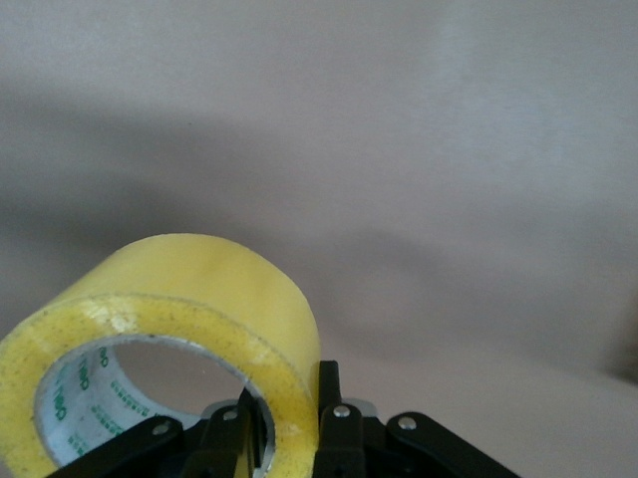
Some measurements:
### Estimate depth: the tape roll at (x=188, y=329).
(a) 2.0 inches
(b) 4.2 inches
b

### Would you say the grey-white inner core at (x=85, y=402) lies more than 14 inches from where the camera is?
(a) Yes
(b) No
b

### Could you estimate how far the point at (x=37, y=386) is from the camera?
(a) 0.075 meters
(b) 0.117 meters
b

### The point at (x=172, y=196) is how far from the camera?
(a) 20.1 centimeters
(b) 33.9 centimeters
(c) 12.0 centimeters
b

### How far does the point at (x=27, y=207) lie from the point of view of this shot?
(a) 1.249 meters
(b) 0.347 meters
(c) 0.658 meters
b

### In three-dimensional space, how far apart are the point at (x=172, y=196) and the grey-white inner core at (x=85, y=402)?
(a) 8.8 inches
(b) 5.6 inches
a

